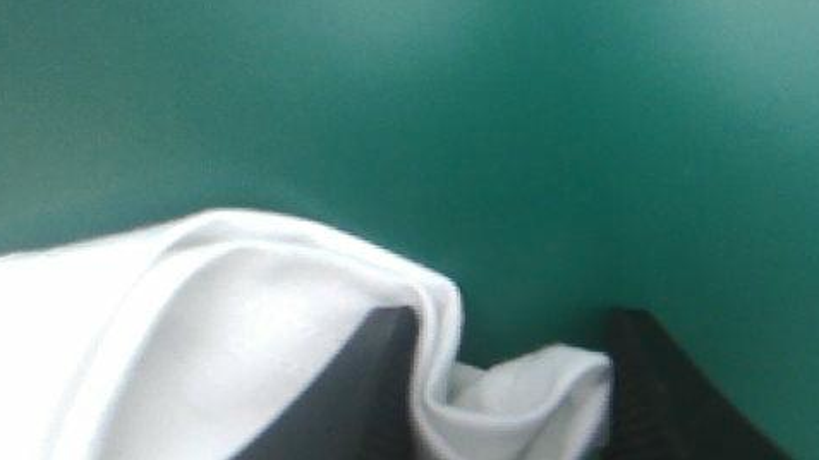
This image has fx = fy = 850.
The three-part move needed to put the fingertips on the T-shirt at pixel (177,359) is 44 millimeters left, 8 millimeters up and 9 millimeters back.
